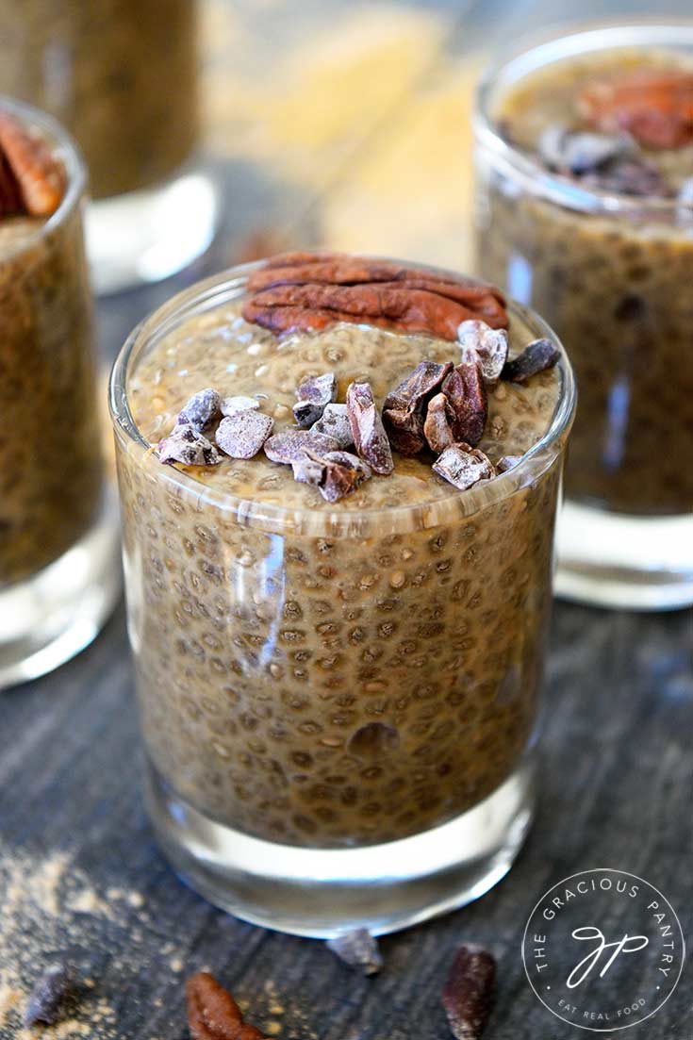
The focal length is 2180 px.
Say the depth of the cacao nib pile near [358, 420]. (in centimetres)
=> 28.0 cm or so.
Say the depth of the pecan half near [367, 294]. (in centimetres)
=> 30.2 cm or so.
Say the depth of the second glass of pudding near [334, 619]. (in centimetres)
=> 28.0 cm or so.
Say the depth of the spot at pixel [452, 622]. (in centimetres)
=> 28.6 cm or so.
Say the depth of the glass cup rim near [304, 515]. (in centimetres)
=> 27.2 cm or so.
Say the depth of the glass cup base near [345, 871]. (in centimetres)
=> 30.8 cm or so.
